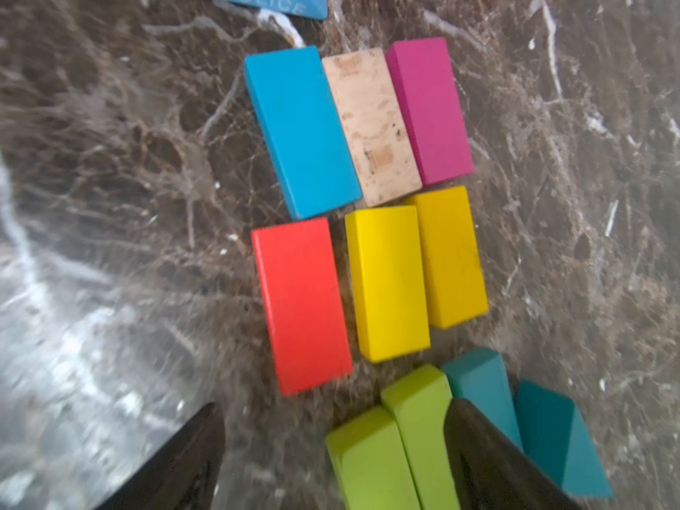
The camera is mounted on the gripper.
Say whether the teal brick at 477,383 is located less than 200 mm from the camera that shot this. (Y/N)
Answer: Y
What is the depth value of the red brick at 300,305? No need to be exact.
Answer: Approximately 111 mm
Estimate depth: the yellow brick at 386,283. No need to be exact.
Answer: Approximately 124 mm
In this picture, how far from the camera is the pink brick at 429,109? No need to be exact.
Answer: Approximately 132 mm
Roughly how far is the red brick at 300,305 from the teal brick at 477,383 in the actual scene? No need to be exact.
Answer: Approximately 94 mm
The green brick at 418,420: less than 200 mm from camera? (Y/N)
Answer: Y
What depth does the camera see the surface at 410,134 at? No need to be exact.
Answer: Approximately 132 mm
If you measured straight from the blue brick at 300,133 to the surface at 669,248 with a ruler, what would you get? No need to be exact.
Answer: Approximately 286 mm
